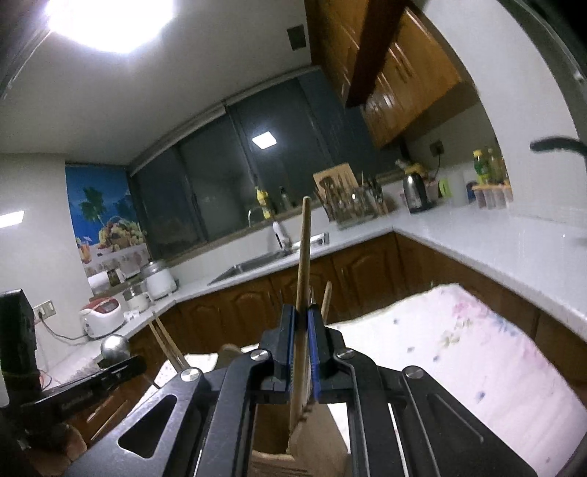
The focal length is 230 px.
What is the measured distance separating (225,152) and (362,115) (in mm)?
1251

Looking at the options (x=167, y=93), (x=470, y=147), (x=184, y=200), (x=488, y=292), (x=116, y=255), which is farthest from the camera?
(x=184, y=200)

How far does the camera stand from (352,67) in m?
0.95

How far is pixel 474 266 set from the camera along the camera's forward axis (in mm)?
398

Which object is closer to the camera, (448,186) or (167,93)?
(448,186)

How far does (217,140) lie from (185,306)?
1.49 m

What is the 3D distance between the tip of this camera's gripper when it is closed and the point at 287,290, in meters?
1.14

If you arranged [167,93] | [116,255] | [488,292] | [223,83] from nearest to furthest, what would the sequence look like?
[488,292] < [167,93] < [223,83] < [116,255]

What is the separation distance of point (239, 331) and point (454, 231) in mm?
1274

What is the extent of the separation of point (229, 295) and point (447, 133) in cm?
165.4

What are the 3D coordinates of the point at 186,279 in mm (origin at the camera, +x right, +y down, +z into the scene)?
(-1034, 255, 1934)

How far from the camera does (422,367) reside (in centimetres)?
27.1

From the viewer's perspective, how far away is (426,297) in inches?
16.84

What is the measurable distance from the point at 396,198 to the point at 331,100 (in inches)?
40.74

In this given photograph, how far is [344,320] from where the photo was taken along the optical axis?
1242 mm

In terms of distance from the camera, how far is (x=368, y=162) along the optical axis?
172.2cm

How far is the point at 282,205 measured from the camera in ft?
5.92

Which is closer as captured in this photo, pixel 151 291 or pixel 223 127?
pixel 151 291

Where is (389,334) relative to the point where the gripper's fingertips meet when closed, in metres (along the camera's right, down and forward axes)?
(0.173, 0.121, 0.254)

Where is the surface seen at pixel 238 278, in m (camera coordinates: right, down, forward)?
(-0.337, 0.153, 1.267)

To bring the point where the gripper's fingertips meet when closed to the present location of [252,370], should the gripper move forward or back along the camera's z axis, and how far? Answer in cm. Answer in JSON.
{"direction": "back", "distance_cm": 6.7}

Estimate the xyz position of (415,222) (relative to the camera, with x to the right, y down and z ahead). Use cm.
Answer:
(56.0, -14.0, 96.2)

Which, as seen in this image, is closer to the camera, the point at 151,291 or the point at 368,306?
the point at 368,306

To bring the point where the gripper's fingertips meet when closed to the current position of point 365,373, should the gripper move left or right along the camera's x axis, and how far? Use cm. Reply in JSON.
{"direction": "right", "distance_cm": 1.9}

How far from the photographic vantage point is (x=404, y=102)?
856 millimetres

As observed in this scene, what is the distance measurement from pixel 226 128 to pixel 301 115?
0.70m

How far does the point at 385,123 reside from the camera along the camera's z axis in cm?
123.8
